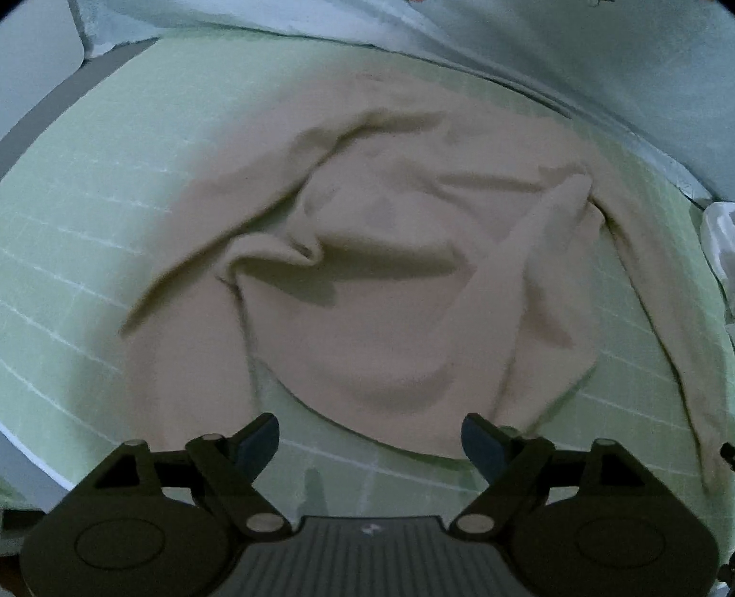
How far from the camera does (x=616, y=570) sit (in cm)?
3.4

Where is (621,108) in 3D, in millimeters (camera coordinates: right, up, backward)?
(457, 359, -457)

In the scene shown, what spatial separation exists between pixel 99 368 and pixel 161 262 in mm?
89

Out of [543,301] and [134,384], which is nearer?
[134,384]

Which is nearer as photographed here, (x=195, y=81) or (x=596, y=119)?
(x=195, y=81)

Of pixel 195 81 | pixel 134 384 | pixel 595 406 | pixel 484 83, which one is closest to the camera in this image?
pixel 134 384

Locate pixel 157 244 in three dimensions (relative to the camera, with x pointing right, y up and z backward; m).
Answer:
(-0.159, 0.044, -0.236)

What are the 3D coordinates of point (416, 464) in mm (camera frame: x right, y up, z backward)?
(28, -96, -190)

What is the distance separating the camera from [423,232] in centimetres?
26.9

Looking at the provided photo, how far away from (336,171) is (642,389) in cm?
33.1

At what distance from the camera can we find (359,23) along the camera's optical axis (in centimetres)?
44.7

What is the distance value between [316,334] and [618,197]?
16.49 inches

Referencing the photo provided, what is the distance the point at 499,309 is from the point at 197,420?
0.215 m

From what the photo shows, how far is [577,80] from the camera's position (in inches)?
17.61

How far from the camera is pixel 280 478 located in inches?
6.91

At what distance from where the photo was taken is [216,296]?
0.223 metres

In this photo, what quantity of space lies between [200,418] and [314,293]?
0.353 feet

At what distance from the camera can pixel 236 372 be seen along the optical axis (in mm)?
201

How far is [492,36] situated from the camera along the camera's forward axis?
1.407 feet

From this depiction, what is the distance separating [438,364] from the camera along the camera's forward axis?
0.720 feet

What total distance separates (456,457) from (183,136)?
0.368 metres

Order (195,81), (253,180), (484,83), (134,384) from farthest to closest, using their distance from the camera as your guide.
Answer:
(484,83) → (195,81) → (253,180) → (134,384)

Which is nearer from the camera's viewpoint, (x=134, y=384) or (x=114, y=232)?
(x=134, y=384)
